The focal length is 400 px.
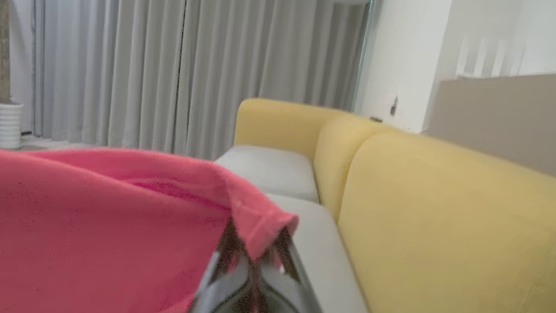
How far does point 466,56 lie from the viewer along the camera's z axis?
62.38 inches

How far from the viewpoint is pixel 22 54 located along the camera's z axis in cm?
334.4

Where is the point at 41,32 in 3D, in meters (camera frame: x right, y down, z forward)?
(-2.103, -1.101, 3.487)

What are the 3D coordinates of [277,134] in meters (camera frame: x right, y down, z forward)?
(-0.007, -0.152, 2.853)

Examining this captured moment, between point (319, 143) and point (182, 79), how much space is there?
162.1 centimetres

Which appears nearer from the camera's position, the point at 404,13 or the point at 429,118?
the point at 429,118

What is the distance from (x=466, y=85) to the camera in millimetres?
1438

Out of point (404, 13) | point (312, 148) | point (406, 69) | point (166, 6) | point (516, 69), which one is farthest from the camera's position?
point (166, 6)

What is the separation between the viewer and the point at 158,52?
352.0cm

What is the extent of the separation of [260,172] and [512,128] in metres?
1.089

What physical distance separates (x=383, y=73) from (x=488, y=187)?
6.767 ft

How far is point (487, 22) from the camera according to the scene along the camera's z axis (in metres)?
1.624

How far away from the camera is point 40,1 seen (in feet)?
11.312

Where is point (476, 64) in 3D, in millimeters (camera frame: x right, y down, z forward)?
(750, -346, 1592)

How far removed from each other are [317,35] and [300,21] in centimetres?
18.1

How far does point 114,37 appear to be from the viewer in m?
3.500

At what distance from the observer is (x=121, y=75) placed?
11.631ft

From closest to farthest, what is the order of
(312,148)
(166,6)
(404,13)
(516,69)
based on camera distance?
1. (516,69)
2. (404,13)
3. (312,148)
4. (166,6)

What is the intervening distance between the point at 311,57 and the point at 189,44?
3.469 feet

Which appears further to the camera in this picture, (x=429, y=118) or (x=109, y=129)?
(x=109, y=129)

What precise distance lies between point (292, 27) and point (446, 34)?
2.018 meters

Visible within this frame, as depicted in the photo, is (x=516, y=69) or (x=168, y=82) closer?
(x=516, y=69)

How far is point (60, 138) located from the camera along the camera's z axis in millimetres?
3567
